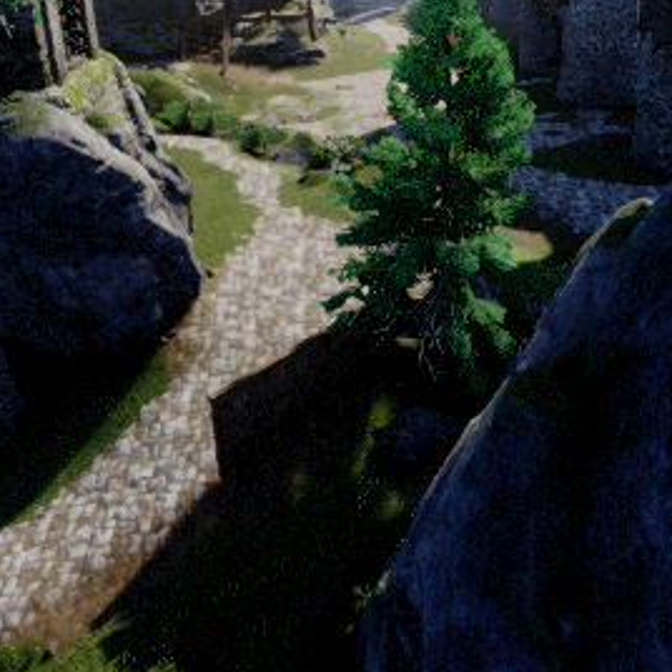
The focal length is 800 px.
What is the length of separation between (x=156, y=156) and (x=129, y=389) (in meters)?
7.19

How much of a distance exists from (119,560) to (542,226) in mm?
19516

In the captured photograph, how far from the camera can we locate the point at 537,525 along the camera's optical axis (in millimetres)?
11380

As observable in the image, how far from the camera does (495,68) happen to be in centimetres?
1614

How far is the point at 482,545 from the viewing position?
39.2 feet

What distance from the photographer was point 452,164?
1793 cm

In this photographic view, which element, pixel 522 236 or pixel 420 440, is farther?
pixel 522 236

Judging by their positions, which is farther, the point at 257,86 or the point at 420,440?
the point at 257,86

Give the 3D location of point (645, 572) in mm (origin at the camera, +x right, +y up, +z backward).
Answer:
(3377, -2461, -10009)

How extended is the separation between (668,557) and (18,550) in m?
13.1

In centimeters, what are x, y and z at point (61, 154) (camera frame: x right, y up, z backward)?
(-610, 402, -1693)

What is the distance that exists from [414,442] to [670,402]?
31.8 feet

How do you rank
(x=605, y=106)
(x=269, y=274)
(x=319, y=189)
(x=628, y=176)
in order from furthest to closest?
1. (x=605, y=106)
2. (x=628, y=176)
3. (x=319, y=189)
4. (x=269, y=274)

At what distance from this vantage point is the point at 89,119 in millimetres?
21663

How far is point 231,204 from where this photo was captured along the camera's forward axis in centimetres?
2694

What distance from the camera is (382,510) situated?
60.6ft

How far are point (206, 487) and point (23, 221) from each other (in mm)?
7045

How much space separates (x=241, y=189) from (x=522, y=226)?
1034 cm

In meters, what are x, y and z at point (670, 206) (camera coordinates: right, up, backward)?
(4.69, 1.91, -11.59)

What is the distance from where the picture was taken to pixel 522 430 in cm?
1163

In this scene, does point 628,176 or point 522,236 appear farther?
point 628,176

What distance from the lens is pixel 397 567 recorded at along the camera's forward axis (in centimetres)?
1340

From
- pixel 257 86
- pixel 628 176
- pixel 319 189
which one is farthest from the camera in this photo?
pixel 257 86
